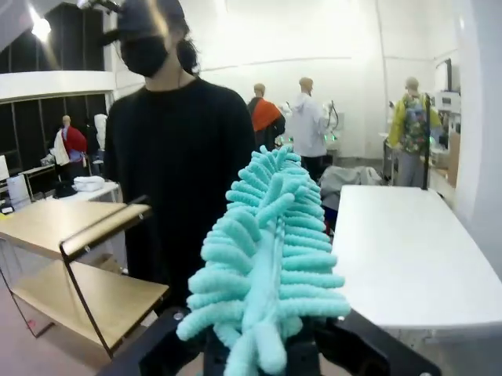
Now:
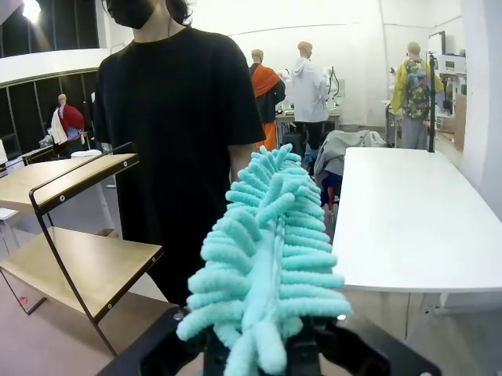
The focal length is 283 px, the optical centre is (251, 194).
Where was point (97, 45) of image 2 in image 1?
[103, 68]
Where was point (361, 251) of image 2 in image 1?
[351, 291]
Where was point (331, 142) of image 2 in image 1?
[328, 178]
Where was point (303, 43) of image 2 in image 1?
[304, 79]
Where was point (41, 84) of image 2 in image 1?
[45, 102]
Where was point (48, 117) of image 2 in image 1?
[51, 136]
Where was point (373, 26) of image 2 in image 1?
[373, 59]
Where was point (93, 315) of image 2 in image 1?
[110, 346]
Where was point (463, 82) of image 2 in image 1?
[458, 120]
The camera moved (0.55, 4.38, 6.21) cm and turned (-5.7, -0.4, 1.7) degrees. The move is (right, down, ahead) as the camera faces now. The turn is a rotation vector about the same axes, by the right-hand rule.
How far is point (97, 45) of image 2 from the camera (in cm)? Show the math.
In image 1: (103, 68)
Lens distortion: too large to triangulate
Depth: about 548.5 cm
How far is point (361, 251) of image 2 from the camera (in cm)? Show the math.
In image 1: (351, 291)
Lens distortion: too large to triangulate
Depth: about 67.9 cm
